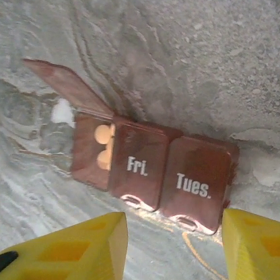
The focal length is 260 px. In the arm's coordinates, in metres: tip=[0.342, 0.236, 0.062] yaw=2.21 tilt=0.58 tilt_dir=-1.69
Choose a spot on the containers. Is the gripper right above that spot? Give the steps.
Containers: at (158, 167)
Going straight down, the gripper lands at: (198, 201)
Offset right in the image: about -0.018 m
Offset up in the image: about 0.014 m
Image right, in the arm's axes = (cos(yaw), sin(yaw)) = (cos(2.21), sin(2.21)) = (-0.597, 0.803)
Image up, in the arm's axes = (-sin(yaw), cos(yaw)) = (-0.803, -0.597)
Move = offset right * image right + offset up * image up = -0.018 * (-0.597, 0.803) + 0.014 * (-0.803, -0.597) = (0.000, -0.023) m
Goal = tip + move = (0.342, 0.236) + (0.000, -0.023) = (0.342, 0.213) m
Length of the move = sqrt(0.000^2 + (-0.023)^2) = 0.023 m
Lined up (within 0.02 m)? 0.023 >= 0.02, so no
